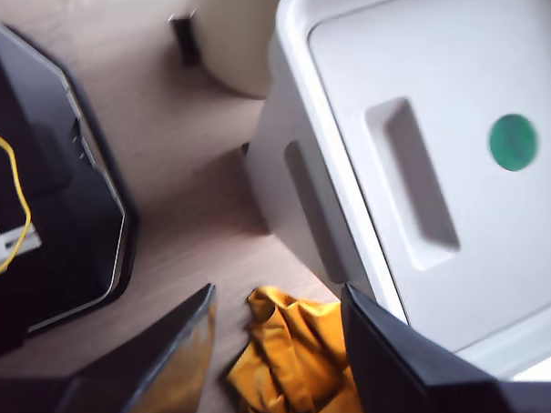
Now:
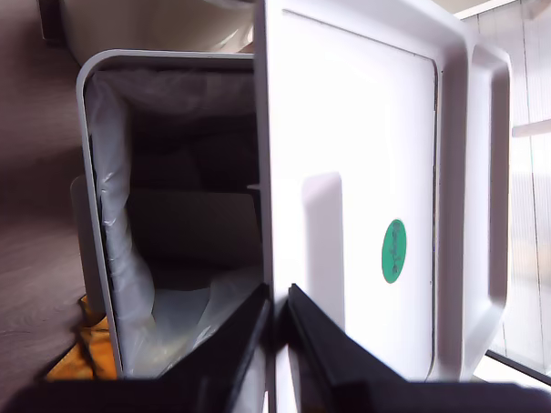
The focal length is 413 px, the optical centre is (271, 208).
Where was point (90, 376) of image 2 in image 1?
[266, 373]
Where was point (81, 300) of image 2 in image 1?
[248, 299]
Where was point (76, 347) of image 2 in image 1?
[250, 346]
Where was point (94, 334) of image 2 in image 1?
[265, 331]
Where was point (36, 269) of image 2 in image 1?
[206, 273]
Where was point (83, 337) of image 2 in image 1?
[255, 336]
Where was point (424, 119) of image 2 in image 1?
out of view
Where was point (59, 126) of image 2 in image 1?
[205, 137]
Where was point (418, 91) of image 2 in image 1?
out of view
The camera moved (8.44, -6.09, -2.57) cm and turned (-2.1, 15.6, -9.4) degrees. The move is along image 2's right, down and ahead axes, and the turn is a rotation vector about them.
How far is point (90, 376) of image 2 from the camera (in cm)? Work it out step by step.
Same point in image 1: (266, 373)
Lens distortion: small
Without the rotation = (266, 373) rotated by (2.1, -15.6, 9.4) degrees = (124, 351)
Disparity in x = 124 − 90 = 34 px
Pixels from centre = 124 − 271 = -147 px
Depth = (focal length × move right − pixels from centre × move ahead) ÷ disparity = (413 × 8.44 − (-147) × (-2.57)) ÷ 34 = (3485.72 − 377.79) ÷ 34 = 3107.93 ÷ 34 = 91.4 cm
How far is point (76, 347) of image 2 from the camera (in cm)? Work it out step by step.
Same point in image 1: (250, 346)
Lens distortion: small
Without the rotation = (250, 346) rotated by (2.1, -15.6, 9.4) degrees = (111, 322)
Disparity in x = 111 − 76 = 35 px
Pixels from centre = 111 − 271 = -160 px
Depth = (focal length × move right − pixels from centre × move ahead) ÷ disparity = (413 × 8.44 − (-160) × (-2.57)) ÷ 35 = (3485.72 − 411.2) ÷ 35 = 3074.52 ÷ 35 = 87.8 cm
